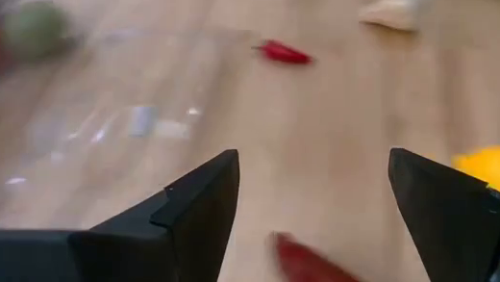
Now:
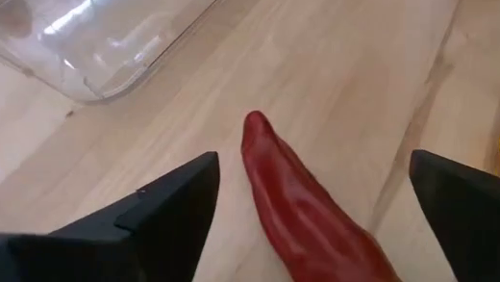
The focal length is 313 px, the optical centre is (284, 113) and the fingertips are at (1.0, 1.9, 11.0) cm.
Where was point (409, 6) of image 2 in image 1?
[354, 77]
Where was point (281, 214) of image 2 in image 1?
out of view
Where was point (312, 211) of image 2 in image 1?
out of view
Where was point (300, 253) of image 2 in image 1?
out of view
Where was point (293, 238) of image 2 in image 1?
out of view
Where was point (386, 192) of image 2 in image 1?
[392, 256]
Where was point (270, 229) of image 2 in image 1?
out of view
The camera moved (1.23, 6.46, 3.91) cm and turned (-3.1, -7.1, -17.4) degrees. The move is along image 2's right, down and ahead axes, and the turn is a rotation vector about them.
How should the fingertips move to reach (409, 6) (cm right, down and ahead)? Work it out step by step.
Match in image 1: (354, 77)
Lens distortion: small
With the camera's turn undone = (354, 77) rotated by (3.1, 7.1, 17.4) degrees = (407, 88)
Shift in y = 88 - 6 = 82 px
Pixels from centre = 88 - 113 = -25 px
Depth = (focal length * move down - pixels from centre * move ahead) / shift = (313 * 6.46 - (-25) * 3.91) / 82 = (2021.98 - (-97.75)) / 82 = 2119.73 / 82 = 25.9 cm
Right of the camera ≈ 10.4 cm
Down from the camera ≈ -9.0 cm
From the fingertips = (right, down, depth) - fingertips = (10.4, -9.0, 25.9) - (1.0, 1.9, 11.0) = (9.4, -10.9, 14.9) cm
Is that point where the fingertips would close? no
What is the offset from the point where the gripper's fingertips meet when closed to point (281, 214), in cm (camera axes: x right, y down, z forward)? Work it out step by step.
Match in image 1: out of view, so can't triangulate
Depth ≈ 14.2 cm
Right of the camera = (x - centre x) * depth / focal length = (281 - 284) * 14.2 / 313 = -0.1 cm
Down from the camera = (y - centre y) * depth / focal length = (214 - 113) * 14.2 / 313 = 4.6 cm
From the fingertips = (right, down, depth) - fingertips = (-0.1, 4.6, 14.2) - (1.0, 1.9, 11.0) = (-1.1, 2.7, 3.2) cm
Is that point where the fingertips would close? no
